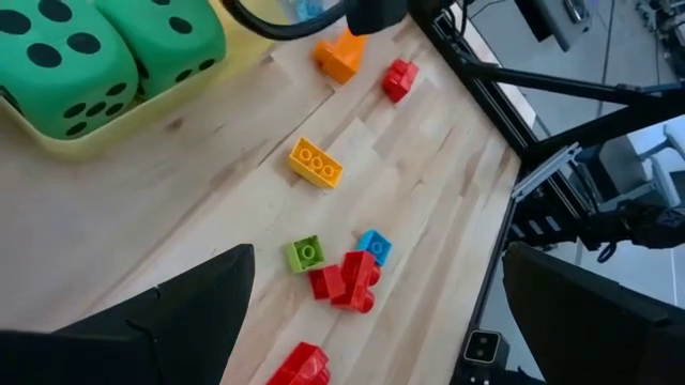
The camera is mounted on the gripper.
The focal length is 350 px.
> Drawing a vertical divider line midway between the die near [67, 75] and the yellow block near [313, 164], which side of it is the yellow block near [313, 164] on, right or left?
right
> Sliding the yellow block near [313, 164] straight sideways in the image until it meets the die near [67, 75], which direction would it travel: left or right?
left
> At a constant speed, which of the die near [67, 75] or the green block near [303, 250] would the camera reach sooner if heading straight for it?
the die
